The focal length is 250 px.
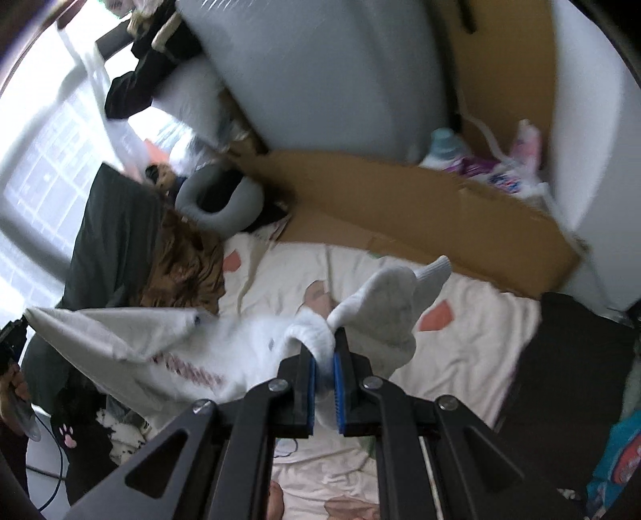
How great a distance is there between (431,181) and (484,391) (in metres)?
0.376

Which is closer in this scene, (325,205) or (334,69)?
(334,69)

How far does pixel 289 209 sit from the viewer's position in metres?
0.776

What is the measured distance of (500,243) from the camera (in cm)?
33.6

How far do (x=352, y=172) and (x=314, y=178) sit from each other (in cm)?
13.9

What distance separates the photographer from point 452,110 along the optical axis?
0.470 m

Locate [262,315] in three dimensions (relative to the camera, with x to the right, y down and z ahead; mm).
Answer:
(-148, 104, 595)

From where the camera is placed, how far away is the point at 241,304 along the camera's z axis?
0.633 metres

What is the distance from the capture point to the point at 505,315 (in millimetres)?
372

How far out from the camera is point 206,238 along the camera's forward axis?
2.065 feet

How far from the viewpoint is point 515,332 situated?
0.347m

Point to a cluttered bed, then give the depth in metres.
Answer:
[473, 352], 0.375 metres

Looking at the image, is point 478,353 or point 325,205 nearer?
point 478,353

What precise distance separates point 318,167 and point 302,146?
75mm

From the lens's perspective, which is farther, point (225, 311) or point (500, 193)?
point (225, 311)

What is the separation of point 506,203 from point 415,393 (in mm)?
351

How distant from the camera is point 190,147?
23.73 inches

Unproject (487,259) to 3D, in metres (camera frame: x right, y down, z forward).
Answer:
(0.310, -0.025, 0.390)
